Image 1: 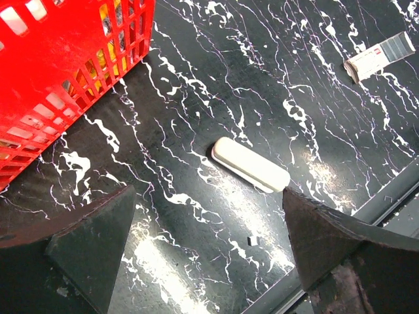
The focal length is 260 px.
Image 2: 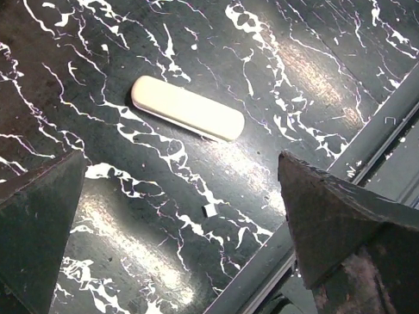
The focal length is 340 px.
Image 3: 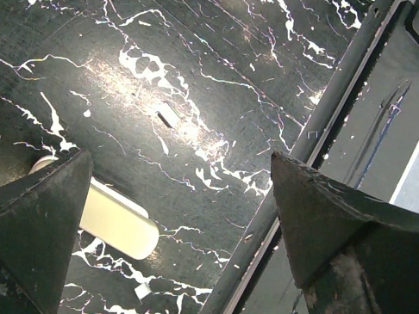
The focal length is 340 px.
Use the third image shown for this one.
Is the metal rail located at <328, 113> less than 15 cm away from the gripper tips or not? No.
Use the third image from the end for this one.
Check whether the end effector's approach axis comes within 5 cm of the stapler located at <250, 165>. No.
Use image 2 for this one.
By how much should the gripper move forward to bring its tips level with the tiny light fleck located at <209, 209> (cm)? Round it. 7 cm.
